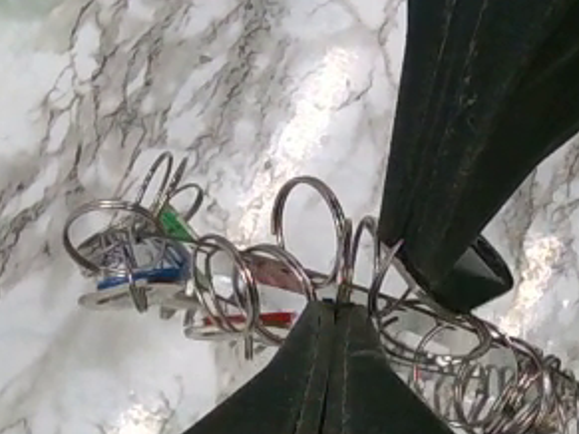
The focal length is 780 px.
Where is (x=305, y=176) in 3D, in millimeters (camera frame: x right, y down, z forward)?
(9, -22, 419)

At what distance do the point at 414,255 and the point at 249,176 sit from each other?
29.4cm

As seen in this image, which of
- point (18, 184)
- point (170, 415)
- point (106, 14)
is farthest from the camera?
point (106, 14)

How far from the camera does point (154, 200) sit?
41.6 cm

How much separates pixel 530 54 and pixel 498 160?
0.02 meters

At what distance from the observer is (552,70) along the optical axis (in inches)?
4.70

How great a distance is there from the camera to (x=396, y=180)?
0.427 ft

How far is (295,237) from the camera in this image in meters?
0.42

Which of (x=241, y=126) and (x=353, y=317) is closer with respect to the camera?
(x=353, y=317)

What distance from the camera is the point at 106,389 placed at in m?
0.39

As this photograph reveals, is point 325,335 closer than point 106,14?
Yes

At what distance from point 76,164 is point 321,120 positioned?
0.13 metres

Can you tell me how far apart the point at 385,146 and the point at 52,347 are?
0.663 ft

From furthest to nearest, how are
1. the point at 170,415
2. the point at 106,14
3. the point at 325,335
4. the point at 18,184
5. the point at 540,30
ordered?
the point at 106,14
the point at 18,184
the point at 170,415
the point at 325,335
the point at 540,30

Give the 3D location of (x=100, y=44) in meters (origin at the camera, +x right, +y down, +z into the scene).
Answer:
(-0.102, -0.094, 0.439)

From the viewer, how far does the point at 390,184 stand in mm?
131

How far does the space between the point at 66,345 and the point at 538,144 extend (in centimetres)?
31.2

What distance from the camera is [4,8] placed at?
44.1 cm

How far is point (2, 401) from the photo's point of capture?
0.39 metres

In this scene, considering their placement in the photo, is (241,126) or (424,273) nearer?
(424,273)

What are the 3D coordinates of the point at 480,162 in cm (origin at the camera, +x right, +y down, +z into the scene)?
(3.0, -0.9, 12.0)

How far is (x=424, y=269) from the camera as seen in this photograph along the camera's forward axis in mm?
135

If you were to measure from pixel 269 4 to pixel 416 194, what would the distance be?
1.133 ft
